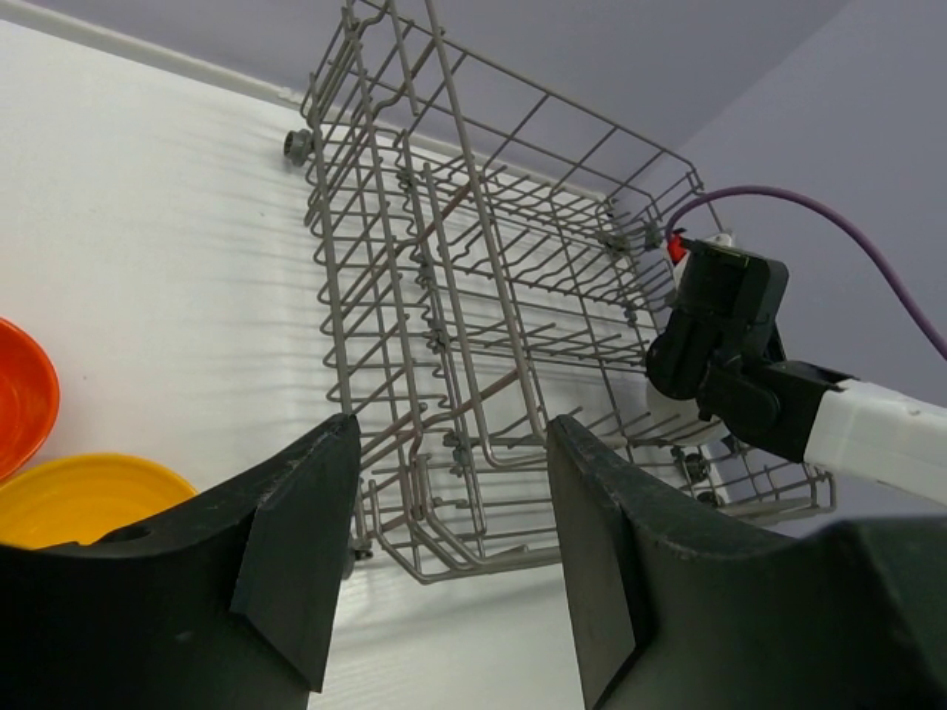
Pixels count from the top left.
From the fingertips, the distance to the glossy red-orange round bowl at (27, 376) comes to 29.8 cm.
The straight-line distance between the gripper tips and the orange-yellow bowl at (74, 499) is 27.0 cm.
